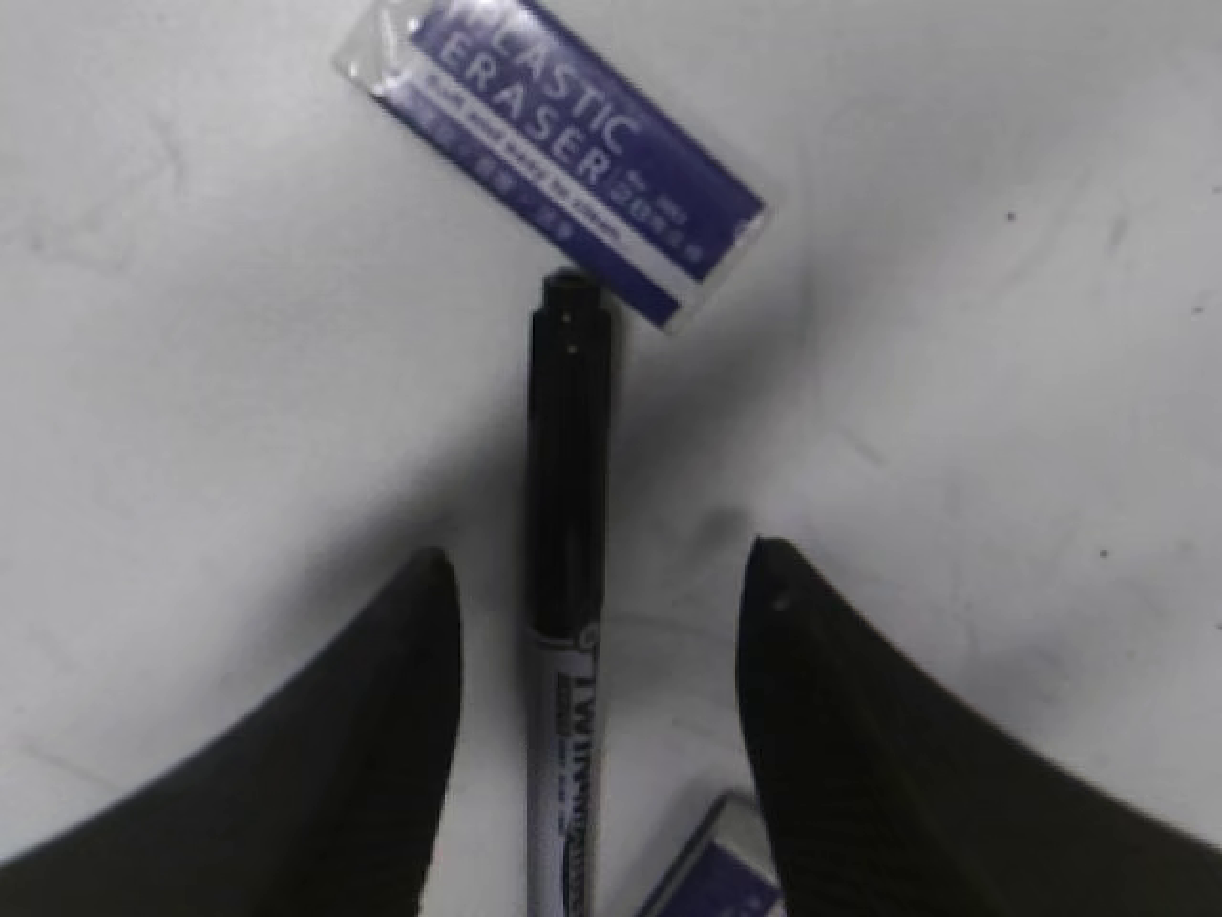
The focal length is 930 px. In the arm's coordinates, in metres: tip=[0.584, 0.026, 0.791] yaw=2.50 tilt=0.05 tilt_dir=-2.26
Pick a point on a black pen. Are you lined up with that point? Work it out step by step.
Black pen: at (569, 335)
Where the gripper would land: (604, 590)
Error right in the picture ≈ -0.005 m
Error up in the picture ≈ 0.035 m
Picture right, in the arm's axes = (cos(yaw), sin(yaw)) = (cos(2.50), sin(2.50)) = (-0.801, 0.598)
Picture up, in the arm's axes = (-sin(yaw), cos(yaw)) = (-0.598, -0.801)
Move = error right × picture right + error up × picture up = -0.005 × (-0.801, 0.598) + 0.035 × (-0.598, -0.801) = (-0.017, -0.031) m
New position = tip + move = (0.584, 0.026) + (-0.017, -0.031) = (0.567, -0.005) m
Distance to move = √((-0.017)² + (-0.031)²) = 0.035 m
Lined up (within 0.02 m)? 0.035 ≥ 0.02, so no
